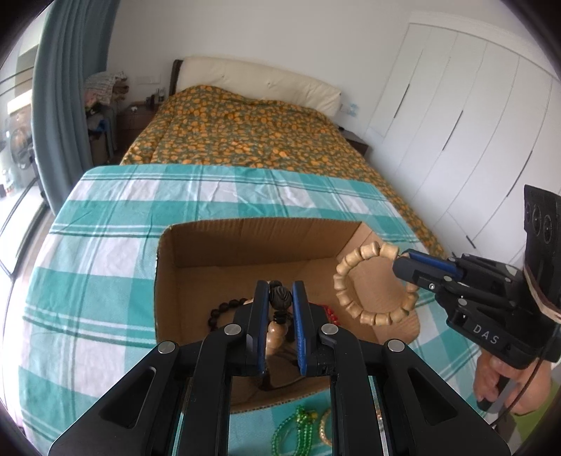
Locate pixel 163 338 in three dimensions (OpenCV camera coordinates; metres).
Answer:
(-0.103, 0.095, 0.158)

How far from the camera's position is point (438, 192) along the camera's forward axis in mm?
1640

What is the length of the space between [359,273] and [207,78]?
2.044 metres

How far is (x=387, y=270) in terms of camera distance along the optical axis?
0.289 metres

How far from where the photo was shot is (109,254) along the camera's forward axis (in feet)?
0.859

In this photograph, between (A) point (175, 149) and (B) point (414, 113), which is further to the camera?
(B) point (414, 113)

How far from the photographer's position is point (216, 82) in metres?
1.578

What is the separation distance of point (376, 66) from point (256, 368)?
2.949m

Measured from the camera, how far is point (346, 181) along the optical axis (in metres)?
0.647

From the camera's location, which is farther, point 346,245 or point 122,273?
point 346,245

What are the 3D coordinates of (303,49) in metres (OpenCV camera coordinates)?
(0.258, -1.861, 1.609)

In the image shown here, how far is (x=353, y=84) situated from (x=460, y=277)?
2.678m

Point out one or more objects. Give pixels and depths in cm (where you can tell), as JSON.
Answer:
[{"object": "teal checked tablecloth", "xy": [105, 245], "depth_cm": 26.9}, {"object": "bed", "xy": [245, 133], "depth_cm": 145.1}, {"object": "dark carved bead", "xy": [280, 297], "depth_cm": 11.6}, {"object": "gold chain", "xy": [326, 426]}, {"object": "open cardboard box", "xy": [245, 234], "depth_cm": 27.3}]

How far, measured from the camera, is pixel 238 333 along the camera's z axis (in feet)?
0.250

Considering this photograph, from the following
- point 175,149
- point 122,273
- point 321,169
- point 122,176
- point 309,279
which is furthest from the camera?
point 321,169

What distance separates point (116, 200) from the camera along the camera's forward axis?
341 mm

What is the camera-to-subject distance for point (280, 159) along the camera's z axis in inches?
50.08

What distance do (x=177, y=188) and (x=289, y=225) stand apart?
0.898 ft
